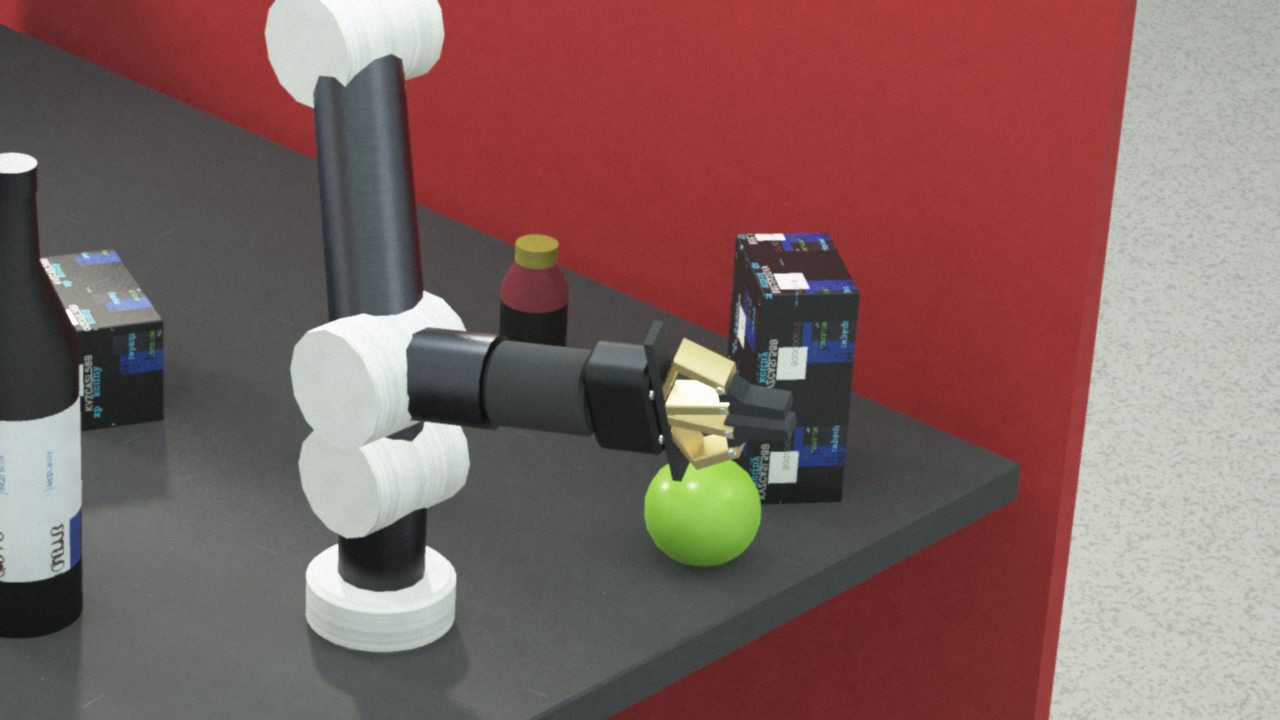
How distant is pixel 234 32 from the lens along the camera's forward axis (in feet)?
9.84

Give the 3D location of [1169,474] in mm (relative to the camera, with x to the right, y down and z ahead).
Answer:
(669, 145, 4565)

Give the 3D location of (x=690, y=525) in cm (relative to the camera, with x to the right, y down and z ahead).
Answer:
(3.2, 10.6, 230.6)

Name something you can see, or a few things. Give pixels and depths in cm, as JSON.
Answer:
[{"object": "bottle", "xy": [535, 294], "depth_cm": 252.7}]

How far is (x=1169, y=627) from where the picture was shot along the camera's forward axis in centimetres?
421.6

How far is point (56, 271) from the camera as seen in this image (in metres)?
2.52

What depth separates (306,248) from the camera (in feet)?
9.05

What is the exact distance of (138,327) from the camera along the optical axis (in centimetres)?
245.0

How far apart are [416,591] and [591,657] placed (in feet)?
0.38

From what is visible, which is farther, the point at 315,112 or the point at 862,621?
the point at 862,621

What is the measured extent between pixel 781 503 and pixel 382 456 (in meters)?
0.36

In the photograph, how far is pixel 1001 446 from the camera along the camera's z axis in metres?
2.56

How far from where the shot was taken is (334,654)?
7.288ft

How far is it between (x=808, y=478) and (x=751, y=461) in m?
0.04

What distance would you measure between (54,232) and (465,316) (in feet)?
1.11

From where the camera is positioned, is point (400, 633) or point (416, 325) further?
point (400, 633)

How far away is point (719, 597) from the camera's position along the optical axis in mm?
2311

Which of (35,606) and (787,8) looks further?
(787,8)
